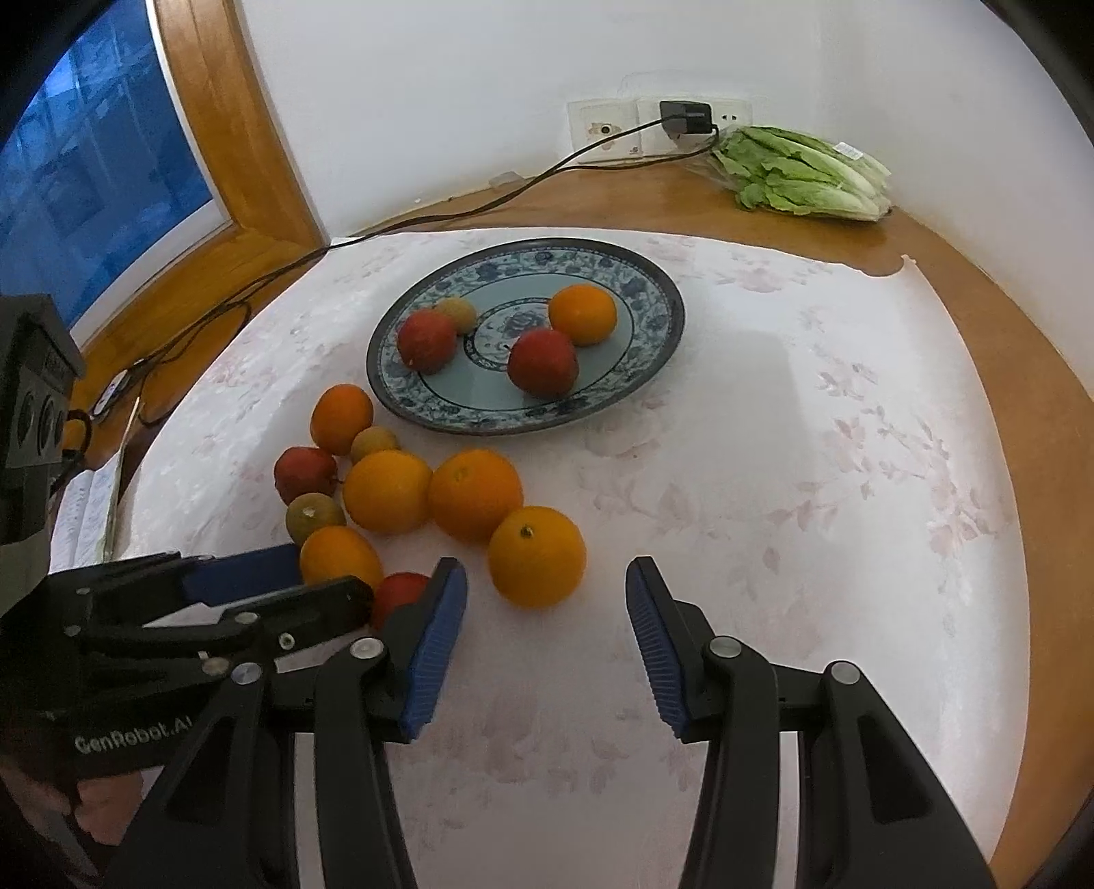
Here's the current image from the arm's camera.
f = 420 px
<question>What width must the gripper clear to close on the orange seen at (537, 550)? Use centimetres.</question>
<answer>The breadth of the orange seen at (537, 550) is about 3.1 cm.</answer>
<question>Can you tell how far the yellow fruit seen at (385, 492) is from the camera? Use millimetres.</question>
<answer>The depth of the yellow fruit seen at (385, 492) is 153 mm.</answer>
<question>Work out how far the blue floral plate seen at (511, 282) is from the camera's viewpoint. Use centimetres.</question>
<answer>The estimated depth of the blue floral plate seen at (511, 282) from the camera is 26.2 cm.</answer>
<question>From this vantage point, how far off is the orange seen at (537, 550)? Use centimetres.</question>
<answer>Seen from the camera, the orange seen at (537, 550) lies at a depth of 12.3 cm.</answer>
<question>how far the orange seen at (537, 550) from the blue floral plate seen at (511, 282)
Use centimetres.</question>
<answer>The segment joining the orange seen at (537, 550) and the blue floral plate seen at (511, 282) has a length of 20.1 cm.</answer>
